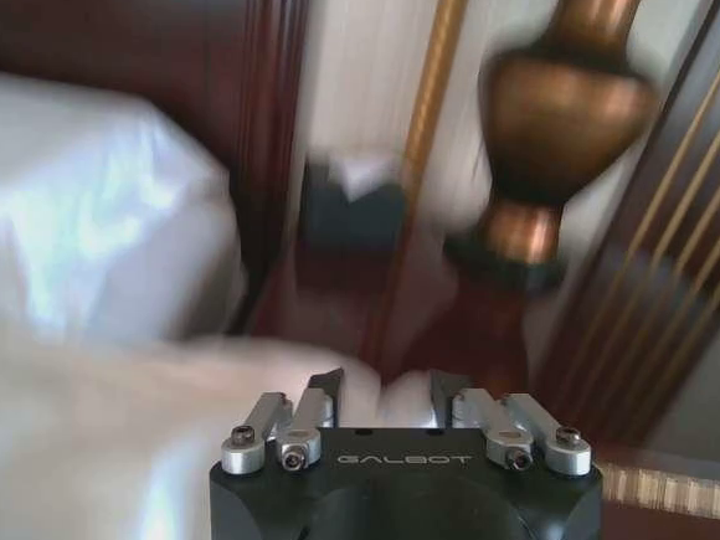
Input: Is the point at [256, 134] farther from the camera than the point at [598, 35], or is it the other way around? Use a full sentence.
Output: Of the point at [256, 134] and the point at [598, 35], the more remote from the camera is the point at [256, 134].
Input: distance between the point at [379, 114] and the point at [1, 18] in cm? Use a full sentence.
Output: From the point at [379, 114] to the point at [1, 18] it is 56.5 centimetres.
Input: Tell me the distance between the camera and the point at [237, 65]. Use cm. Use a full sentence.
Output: The distance between the lens and the point at [237, 65] is 72.7 centimetres.
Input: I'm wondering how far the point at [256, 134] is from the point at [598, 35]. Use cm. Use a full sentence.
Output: A straight line from the point at [598, 35] to the point at [256, 134] would be 50.0 centimetres long.
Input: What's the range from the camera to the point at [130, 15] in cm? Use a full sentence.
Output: Relative to the camera, the point at [130, 15] sits at a depth of 69.9 centimetres.
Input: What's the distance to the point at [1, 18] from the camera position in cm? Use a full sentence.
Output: The camera's distance to the point at [1, 18] comes out to 70.7 centimetres.
